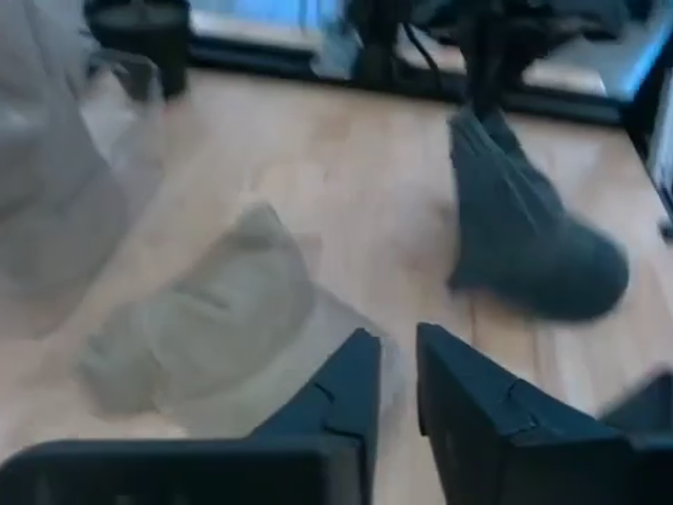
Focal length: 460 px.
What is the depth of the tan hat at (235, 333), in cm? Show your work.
Real size ≈ 15.1 cm
Opposite edges: (134, 412), (309, 277)
Size in the image = √((309 − 134)² + (412 − 277)²) = 221 px
Depth = focal length × real size ÷ size in the image = 460 × 15.1 ÷ 221 = 31.4 cm
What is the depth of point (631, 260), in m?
0.457
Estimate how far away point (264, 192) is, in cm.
47.5
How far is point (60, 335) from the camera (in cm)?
34.6
